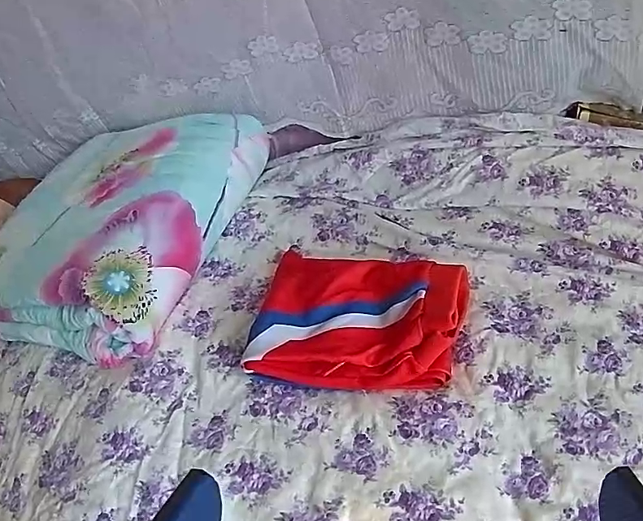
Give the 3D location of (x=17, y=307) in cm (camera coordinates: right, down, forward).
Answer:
(-44.3, 4.8, 62.7)

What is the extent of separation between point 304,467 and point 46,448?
331mm

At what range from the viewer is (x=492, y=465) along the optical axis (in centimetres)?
40.5

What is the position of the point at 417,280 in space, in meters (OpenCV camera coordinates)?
(0.103, 0.021, 0.533)

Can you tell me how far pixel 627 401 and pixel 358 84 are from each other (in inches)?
22.77

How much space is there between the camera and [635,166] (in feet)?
1.848

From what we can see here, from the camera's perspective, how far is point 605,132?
587mm

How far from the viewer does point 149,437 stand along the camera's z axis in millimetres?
502

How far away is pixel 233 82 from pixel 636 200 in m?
0.632

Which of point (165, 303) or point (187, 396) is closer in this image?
point (187, 396)

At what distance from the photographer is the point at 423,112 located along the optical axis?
0.714 m

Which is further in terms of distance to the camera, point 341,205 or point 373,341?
point 341,205

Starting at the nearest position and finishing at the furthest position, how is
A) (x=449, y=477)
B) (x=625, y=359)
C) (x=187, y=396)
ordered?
1. (x=449, y=477)
2. (x=625, y=359)
3. (x=187, y=396)

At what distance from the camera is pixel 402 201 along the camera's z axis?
69.6 cm

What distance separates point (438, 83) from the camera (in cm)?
67.5

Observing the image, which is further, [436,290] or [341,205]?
[341,205]

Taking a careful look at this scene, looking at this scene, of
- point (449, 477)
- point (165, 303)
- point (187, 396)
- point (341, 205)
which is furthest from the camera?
point (341, 205)

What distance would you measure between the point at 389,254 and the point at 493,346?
0.199m

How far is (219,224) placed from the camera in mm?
726

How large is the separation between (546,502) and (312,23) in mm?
688

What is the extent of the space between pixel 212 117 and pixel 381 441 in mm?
588

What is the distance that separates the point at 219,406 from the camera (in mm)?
523

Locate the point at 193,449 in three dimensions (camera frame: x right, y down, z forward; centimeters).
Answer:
(-13.8, 18.9, 48.4)
